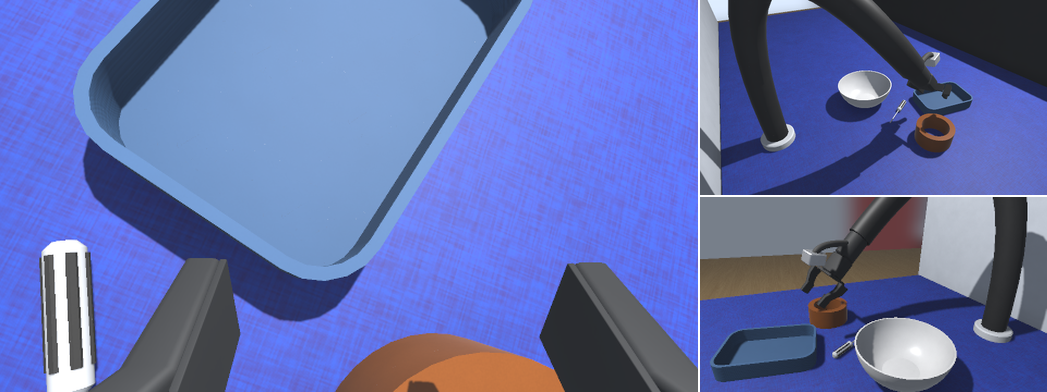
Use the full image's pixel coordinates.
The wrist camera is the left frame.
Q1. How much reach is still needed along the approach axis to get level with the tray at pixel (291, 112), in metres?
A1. Roughly 0.120 m ahead of the tips.

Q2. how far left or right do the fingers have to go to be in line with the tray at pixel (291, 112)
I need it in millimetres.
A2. 35 mm to the left, approximately.

